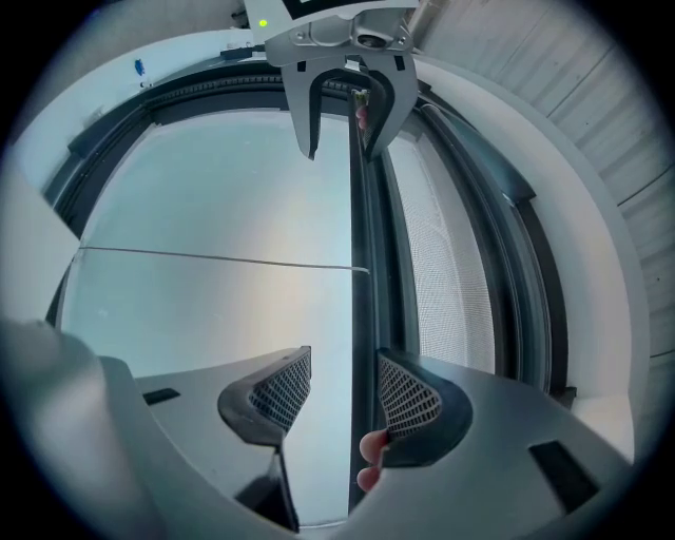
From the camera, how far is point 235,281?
0.523ft

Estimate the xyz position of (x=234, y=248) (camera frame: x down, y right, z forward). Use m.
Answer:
(-0.026, -0.126, 0.168)

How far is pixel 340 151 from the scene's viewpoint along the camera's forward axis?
0.261 m

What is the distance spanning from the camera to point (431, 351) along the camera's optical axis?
0.606 ft

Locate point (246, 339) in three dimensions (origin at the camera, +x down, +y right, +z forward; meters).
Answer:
(0.073, -0.099, 0.145)

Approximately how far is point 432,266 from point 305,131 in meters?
0.242

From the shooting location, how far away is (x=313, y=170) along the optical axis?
23.1cm

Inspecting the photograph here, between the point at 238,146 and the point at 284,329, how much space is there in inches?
12.50

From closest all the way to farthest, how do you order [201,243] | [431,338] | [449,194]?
[201,243] → [431,338] → [449,194]

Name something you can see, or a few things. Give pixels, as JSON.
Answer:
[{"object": "bar", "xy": [365, 242]}]

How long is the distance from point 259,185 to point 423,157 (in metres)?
0.359

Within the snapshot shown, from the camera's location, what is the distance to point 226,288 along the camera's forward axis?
0.153 metres

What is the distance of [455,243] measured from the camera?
23.1cm

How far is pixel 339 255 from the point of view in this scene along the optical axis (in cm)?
19.6

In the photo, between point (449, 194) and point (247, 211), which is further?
point (449, 194)

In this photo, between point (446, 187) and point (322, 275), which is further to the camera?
point (446, 187)

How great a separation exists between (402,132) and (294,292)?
1.500 ft

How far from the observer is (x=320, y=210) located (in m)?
0.210
